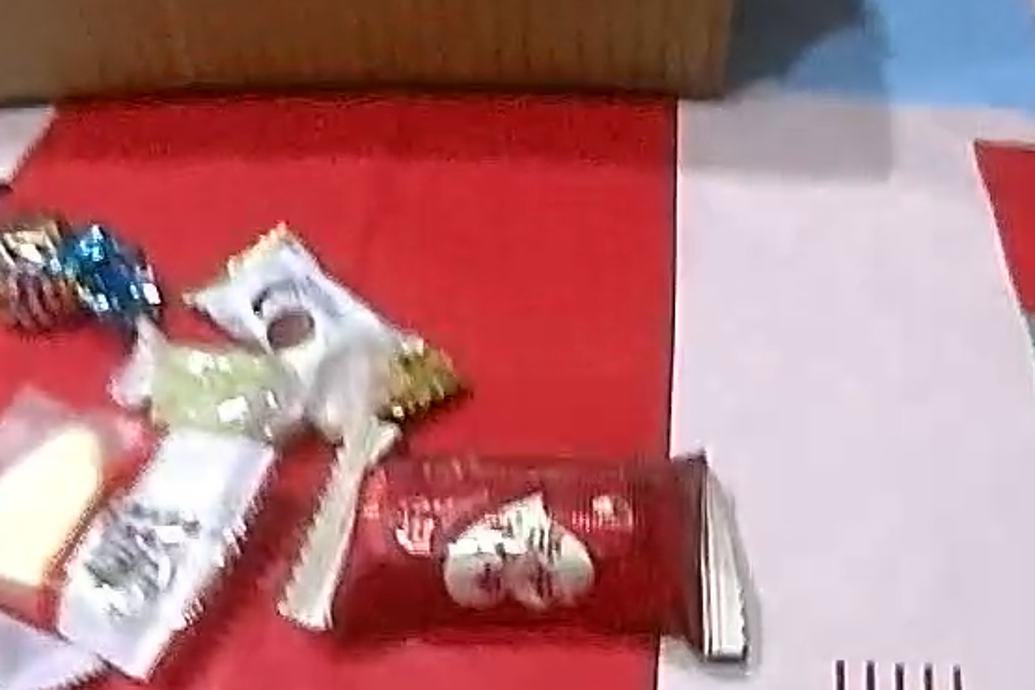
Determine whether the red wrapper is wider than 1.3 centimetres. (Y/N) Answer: Y
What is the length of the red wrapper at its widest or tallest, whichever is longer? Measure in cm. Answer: 5.9
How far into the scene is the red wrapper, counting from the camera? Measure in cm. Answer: 16.3
